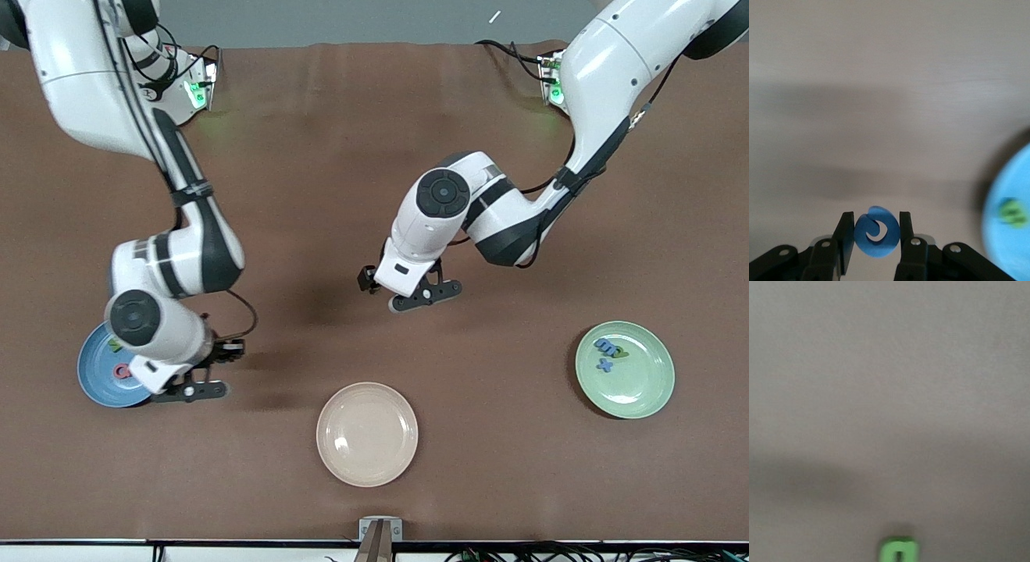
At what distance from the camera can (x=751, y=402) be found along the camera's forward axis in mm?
250

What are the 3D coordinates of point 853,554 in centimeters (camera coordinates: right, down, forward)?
(-2.4, 8.9, 27.3)

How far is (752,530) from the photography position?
0.263m

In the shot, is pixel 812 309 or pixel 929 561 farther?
pixel 929 561

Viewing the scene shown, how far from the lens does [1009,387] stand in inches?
10.50

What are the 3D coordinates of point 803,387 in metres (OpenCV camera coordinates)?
(-0.051, -0.020, 0.252)

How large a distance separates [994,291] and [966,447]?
3.95 inches

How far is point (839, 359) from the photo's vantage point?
0.252m

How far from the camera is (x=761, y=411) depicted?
25.2cm

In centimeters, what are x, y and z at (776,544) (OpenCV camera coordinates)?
(-7.3, 7.9, 26.6)

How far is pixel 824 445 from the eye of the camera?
260 millimetres

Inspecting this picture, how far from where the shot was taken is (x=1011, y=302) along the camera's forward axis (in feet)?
0.846

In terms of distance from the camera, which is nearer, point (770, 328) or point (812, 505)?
point (770, 328)

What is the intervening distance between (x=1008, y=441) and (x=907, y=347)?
0.092 meters

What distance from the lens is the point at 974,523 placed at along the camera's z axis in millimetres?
280

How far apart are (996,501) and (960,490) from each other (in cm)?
2.8

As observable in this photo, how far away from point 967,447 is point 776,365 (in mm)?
131

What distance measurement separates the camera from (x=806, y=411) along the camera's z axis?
0.255 metres

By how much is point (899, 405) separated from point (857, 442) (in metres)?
0.036

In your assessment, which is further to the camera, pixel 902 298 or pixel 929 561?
pixel 929 561

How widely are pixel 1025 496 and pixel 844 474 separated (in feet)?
0.413
